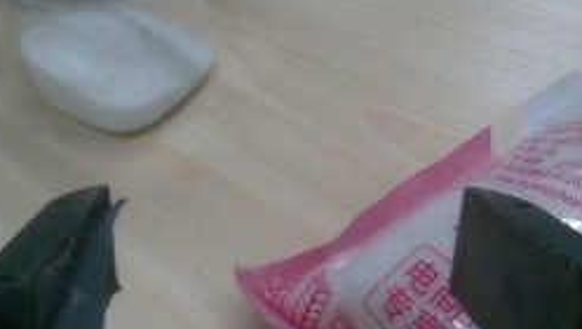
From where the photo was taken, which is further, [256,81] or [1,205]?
[256,81]

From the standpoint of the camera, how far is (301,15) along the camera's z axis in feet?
0.922

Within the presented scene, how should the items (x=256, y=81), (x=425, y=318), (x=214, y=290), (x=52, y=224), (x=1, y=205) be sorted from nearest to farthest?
(x=52, y=224) → (x=425, y=318) → (x=214, y=290) → (x=1, y=205) → (x=256, y=81)

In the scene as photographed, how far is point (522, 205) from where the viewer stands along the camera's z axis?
0.090 m

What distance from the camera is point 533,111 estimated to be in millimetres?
181

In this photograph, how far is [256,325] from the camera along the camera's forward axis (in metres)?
0.165

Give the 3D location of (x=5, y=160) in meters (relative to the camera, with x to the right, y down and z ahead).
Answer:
(-0.127, -0.002, 0.214)

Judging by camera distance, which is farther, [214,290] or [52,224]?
[214,290]

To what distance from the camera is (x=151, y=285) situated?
174mm

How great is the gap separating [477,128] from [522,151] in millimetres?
65

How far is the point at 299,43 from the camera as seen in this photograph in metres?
0.264

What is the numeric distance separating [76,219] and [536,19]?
262 mm

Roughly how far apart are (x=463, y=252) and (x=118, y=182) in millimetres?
150

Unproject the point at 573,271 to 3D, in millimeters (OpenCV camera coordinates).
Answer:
(37, 14, 71)

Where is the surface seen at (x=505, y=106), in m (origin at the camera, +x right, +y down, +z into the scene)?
(0.091, -0.024, 0.230)

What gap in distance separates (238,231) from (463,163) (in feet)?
0.266

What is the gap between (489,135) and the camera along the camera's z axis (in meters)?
0.180

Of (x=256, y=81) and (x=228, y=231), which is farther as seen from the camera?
(x=256, y=81)

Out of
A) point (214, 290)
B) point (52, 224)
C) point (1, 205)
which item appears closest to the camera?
point (52, 224)

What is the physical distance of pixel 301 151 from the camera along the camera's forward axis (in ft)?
0.704

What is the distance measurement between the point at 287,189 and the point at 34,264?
140 millimetres

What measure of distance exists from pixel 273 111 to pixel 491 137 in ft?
0.303

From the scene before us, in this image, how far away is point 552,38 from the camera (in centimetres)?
26.2
